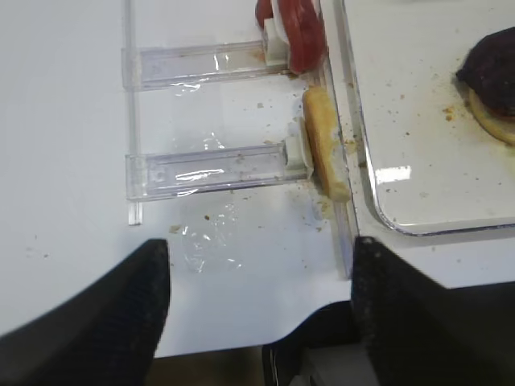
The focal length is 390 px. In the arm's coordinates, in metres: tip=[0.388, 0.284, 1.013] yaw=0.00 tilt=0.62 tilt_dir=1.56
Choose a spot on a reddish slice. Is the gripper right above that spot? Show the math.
Reddish slice: at (302, 24)
Where the gripper would land: (255, 271)
Offset right in the picture ≈ 0.038 m
Offset up in the picture ≈ 0.189 m
Picture right, in the arm's axes = (cos(yaw), sin(yaw)) = (cos(0.00), sin(0.00)) = (1.000, 0.000)
Picture up, in the arm's axes = (-sin(yaw), cos(yaw)) = (0.000, 1.000)
Move = offset right × picture right + offset up × picture up = 0.038 × (1.000, 0.000) + 0.189 × (0.000, 1.000) = (0.038, 0.189) m
Target = tip + move = (0.388, 0.284) + (0.038, 0.189) = (0.426, 0.473) m
Distance to move = √(0.038² + 0.189²) = 0.193 m
Lined up (within 0.02 m)? 0.193 ≥ 0.02, so no
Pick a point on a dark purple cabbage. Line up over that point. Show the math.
Dark purple cabbage: at (487, 71)
Where the gripper would land: (255, 271)
Offset right in the picture ≈ 0.188 m
Offset up in the picture ≈ 0.154 m
Picture right, in the arm's axes = (cos(yaw), sin(yaw)) = (cos(0.00), sin(0.00)) = (1.000, 0.000)
Picture up, in the arm's axes = (-sin(yaw), cos(yaw)) = (0.000, 1.000)
Move = offset right × picture right + offset up × picture up = 0.188 × (1.000, 0.000) + 0.154 × (0.000, 1.000) = (0.188, 0.154) m
Target = tip + move = (0.388, 0.284) + (0.188, 0.154) = (0.576, 0.438) m
Distance to move = √(0.188² + 0.154²) = 0.243 m
Lined up already (within 0.02 m)? 0.243 ≥ 0.02, so no
